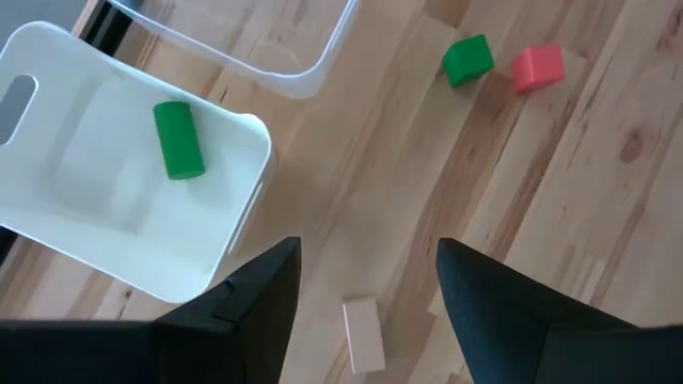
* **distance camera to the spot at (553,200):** 12.6 inches
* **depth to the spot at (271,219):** 12.3 inches
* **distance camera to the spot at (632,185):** 12.7 inches
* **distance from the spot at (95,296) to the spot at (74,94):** 7.0 inches
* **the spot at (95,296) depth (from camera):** 12.1 inches
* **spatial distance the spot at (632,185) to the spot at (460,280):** 13.2 inches
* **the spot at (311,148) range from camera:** 12.5 inches
